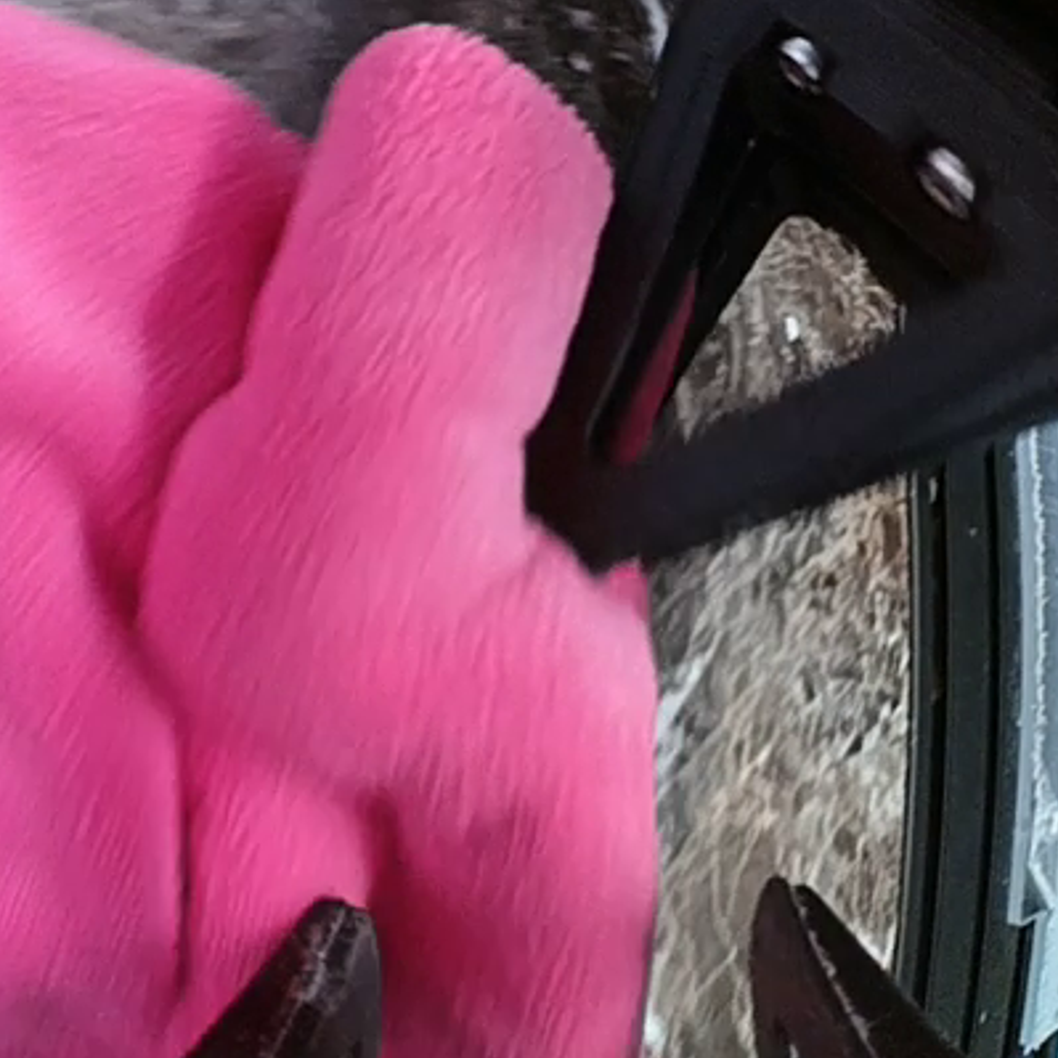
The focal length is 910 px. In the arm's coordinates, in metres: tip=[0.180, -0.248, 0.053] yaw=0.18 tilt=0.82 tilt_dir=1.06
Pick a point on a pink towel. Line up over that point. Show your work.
Pink towel: at (152, 624)
Going straight down, the gripper lands at: (567, 936)
Offset right in the picture ≈ -0.041 m
Offset up in the picture ≈ 0.035 m
Picture right, in the arm's axes = (cos(yaw), sin(yaw)) = (cos(0.18), sin(0.18)) = (0.984, 0.179)
Picture up, in the arm's axes = (-sin(yaw), cos(yaw)) = (-0.179, 0.984)
Move = offset right × picture right + offset up × picture up = -0.041 × (0.984, 0.179) + 0.035 × (-0.179, 0.984) = (-0.047, 0.027) m
Goal = tip + move = (0.180, -0.248) + (-0.047, 0.027) = (0.133, -0.221) m
Distance to move = √((-0.047)² + 0.027²) = 0.054 m
Lined up already (within 0.02 m)? 0.054 ≥ 0.02, so no
